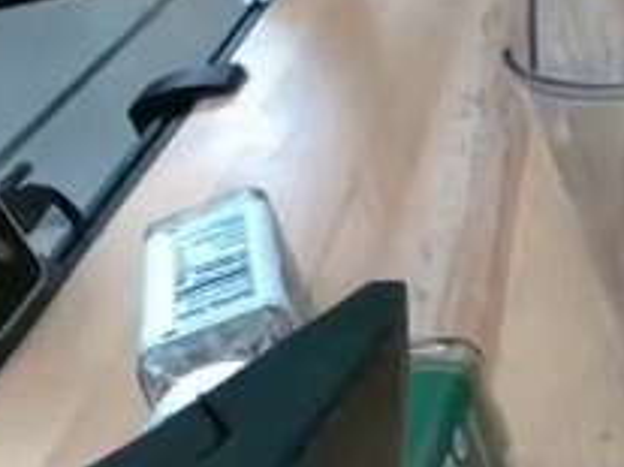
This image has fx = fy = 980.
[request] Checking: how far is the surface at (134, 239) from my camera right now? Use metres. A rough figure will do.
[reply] Approx. 0.42 metres.
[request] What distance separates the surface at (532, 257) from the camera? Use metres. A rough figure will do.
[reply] Approx. 0.32 metres.
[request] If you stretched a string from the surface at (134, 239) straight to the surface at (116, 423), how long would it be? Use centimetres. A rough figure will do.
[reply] Approx. 11 centimetres.
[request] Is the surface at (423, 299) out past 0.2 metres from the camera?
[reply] Yes.
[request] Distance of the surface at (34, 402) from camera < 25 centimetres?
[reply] No.
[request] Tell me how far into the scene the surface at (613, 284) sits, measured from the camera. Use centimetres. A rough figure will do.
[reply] Approx. 22 centimetres.
